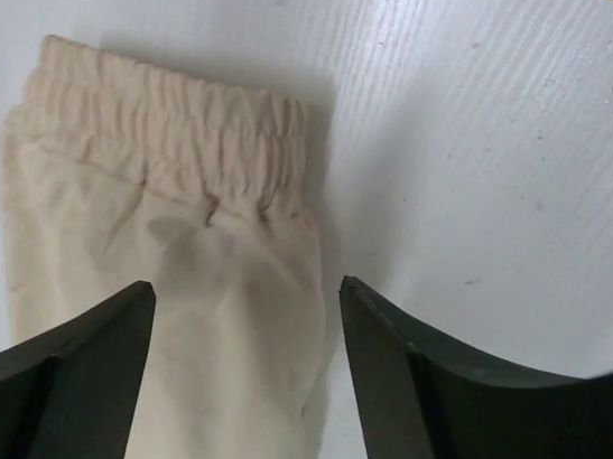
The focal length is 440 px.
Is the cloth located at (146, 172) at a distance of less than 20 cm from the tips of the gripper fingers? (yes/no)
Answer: yes
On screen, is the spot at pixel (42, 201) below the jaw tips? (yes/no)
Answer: no
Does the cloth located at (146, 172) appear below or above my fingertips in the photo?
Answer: above
